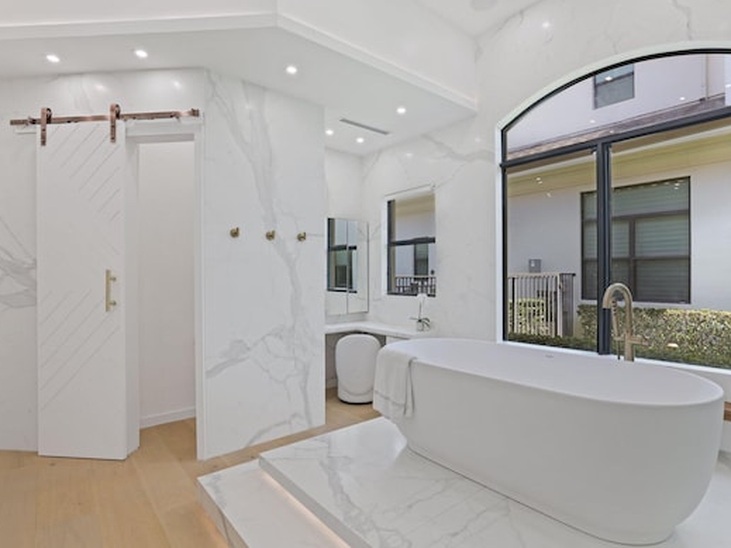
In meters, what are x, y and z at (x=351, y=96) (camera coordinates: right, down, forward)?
(-0.10, -1.42, 3.24)

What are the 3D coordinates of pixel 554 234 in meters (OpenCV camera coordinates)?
(1.54, -0.32, 3.22)

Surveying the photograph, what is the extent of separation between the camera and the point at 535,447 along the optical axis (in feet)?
5.61

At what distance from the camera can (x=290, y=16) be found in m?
2.41

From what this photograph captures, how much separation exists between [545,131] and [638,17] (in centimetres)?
89

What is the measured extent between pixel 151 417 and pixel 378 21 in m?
3.61

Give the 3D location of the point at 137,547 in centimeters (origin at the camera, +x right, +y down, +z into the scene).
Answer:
(-105, 127, 193)

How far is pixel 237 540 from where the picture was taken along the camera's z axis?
1823 millimetres

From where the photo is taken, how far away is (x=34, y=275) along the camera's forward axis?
9.95 ft

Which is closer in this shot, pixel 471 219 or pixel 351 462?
pixel 351 462

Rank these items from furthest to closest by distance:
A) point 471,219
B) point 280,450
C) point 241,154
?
point 471,219 > point 241,154 > point 280,450

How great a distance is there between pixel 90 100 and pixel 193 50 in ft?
3.05

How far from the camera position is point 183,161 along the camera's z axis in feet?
12.3

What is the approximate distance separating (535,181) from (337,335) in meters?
2.54

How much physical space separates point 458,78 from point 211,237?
2378 mm

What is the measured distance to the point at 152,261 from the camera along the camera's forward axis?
11.9 feet

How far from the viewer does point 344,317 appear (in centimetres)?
459

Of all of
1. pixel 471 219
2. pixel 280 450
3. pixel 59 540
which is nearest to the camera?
pixel 59 540

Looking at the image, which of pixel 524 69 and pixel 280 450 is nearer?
pixel 280 450

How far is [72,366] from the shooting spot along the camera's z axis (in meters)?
2.89

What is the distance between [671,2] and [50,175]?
420 cm

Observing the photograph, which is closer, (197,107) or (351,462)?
(351,462)

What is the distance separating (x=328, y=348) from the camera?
4478 millimetres
